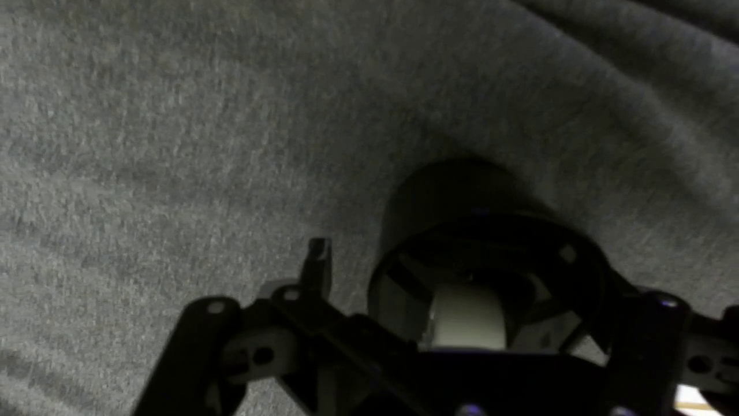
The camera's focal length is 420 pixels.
### What's nearer the camera in this picture, the dispenser at (455,187) or the spot at pixel (81,162)?
The dispenser at (455,187).

### the depth at the spot at pixel (138,364)?
Approximately 22.9 cm.

### The spot at pixel (93,184) — depth?
Approximately 18.3 cm.

### Find the real distance, not the image one, between the spot at pixel (230,231) and the dispenser at (455,187).
Approximately 10.3 cm.

